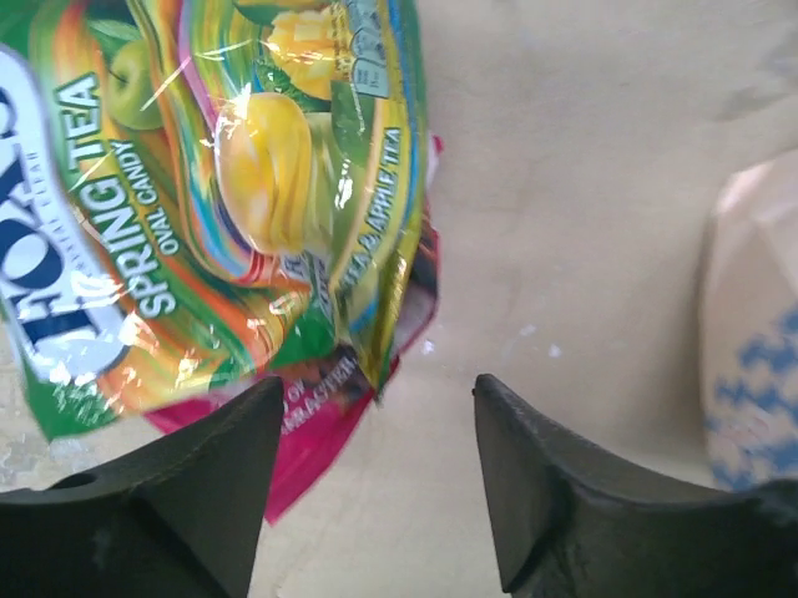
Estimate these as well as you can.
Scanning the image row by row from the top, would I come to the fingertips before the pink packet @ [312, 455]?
yes
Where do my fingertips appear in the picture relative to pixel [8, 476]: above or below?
above
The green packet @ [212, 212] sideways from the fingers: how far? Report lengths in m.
0.049 m to the left
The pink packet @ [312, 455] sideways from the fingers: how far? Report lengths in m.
0.029 m to the left
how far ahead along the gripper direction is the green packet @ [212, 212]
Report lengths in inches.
1.4 in
